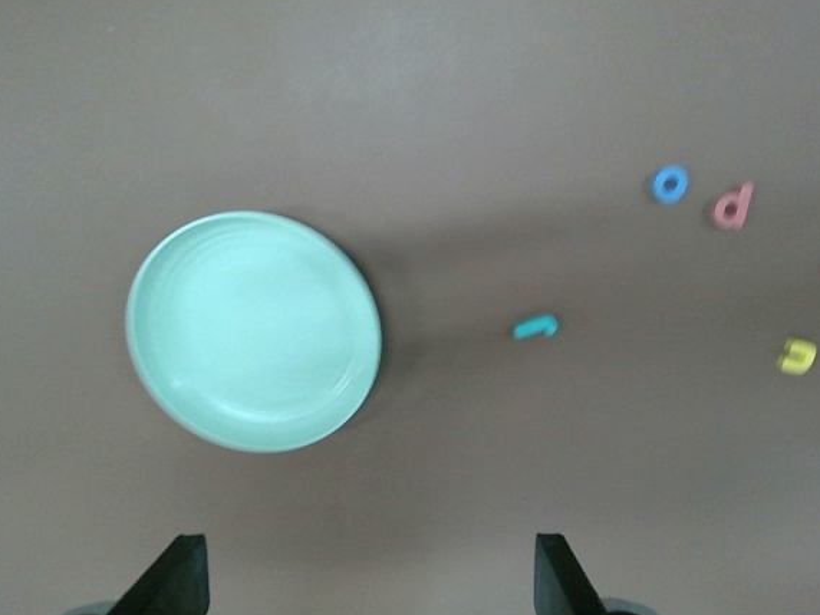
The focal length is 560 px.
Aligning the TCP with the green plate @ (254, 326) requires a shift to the left.
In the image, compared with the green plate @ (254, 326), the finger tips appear lower.
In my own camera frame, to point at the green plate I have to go up.
